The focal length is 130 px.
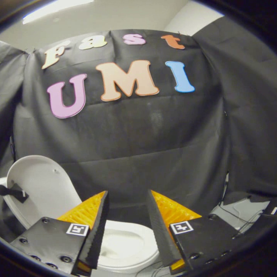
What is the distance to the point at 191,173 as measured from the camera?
0.749m

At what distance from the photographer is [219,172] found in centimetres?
77.3

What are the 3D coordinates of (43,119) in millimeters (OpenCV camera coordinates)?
(-616, -152, 641)

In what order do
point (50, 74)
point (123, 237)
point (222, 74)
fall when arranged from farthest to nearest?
1. point (222, 74)
2. point (50, 74)
3. point (123, 237)

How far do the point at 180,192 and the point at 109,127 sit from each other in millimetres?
656

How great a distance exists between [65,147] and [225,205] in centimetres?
134.3

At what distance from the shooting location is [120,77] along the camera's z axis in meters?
0.657

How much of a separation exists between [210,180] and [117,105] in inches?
33.39

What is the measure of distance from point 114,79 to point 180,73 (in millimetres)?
435

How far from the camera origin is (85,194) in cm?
66.4

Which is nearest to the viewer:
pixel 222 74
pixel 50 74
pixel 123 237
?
pixel 123 237

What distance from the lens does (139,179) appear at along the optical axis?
2.341 ft

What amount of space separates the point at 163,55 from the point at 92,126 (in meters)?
0.744

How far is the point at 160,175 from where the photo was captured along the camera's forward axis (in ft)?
2.400

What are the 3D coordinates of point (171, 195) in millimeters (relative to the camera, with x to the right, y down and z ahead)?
(222, 426, 726)

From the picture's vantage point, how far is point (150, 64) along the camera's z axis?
69.0 cm

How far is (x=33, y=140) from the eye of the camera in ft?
2.024

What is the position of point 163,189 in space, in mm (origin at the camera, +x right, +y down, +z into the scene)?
(164, 364, 728)

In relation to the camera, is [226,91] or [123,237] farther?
[226,91]

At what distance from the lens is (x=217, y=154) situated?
760 millimetres

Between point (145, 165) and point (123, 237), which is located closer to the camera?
point (123, 237)

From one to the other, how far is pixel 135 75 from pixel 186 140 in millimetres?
552
